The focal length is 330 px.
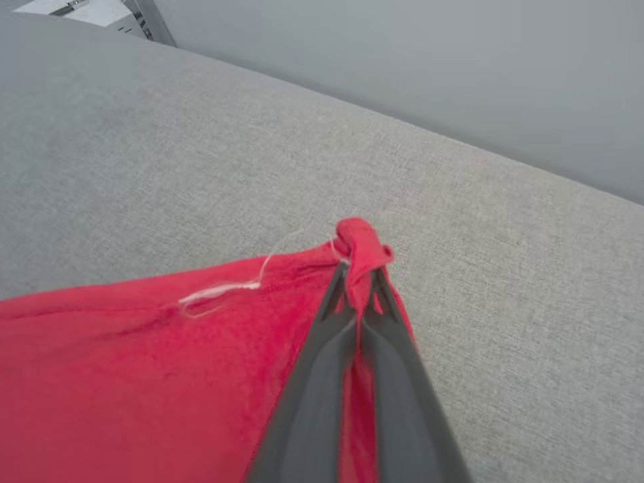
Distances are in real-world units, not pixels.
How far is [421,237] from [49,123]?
29.7 cm

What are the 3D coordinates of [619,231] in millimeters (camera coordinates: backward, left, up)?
(-196, -192, 6)

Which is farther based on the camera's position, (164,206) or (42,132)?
(42,132)

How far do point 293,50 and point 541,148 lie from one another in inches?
12.25

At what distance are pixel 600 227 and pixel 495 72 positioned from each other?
18.6 cm

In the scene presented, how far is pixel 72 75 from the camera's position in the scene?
0.952ft

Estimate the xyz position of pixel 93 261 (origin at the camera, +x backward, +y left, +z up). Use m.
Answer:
(-0.210, 0.140, -0.012)

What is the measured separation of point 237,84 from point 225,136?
6.0 cm

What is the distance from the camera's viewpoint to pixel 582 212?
204mm

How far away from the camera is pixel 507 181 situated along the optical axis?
21.8 cm

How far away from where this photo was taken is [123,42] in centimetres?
31.0

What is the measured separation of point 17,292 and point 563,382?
316mm

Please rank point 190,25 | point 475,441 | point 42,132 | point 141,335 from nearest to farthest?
point 475,441 → point 141,335 → point 42,132 → point 190,25

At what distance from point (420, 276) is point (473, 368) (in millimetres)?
55

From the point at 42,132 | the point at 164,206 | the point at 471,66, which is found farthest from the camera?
the point at 471,66

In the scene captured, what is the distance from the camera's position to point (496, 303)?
18.0cm

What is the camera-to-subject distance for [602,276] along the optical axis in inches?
7.20

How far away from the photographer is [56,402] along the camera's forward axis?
16.9 centimetres

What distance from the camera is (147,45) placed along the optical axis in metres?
0.309

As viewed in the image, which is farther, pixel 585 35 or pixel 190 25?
pixel 190 25

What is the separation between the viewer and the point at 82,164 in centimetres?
24.5

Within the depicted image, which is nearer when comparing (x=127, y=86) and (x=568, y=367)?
(x=568, y=367)

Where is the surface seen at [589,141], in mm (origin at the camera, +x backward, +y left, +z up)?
(-305, -268, 100)
